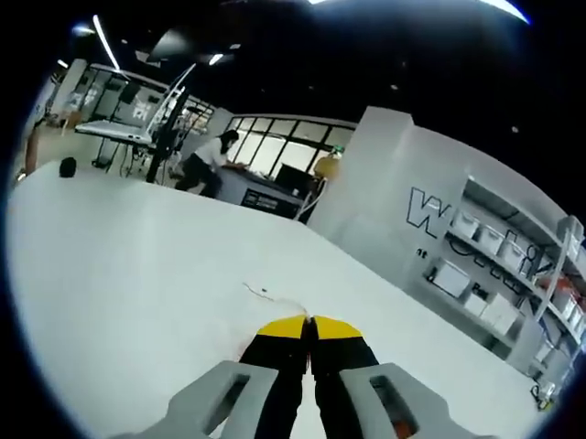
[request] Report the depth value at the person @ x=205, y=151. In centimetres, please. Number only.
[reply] 217
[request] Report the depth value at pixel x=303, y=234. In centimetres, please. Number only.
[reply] 82
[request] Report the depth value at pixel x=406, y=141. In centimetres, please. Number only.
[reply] 220
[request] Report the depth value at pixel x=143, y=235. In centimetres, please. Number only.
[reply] 24
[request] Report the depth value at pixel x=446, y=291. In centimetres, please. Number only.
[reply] 152
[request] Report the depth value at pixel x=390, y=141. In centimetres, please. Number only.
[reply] 223
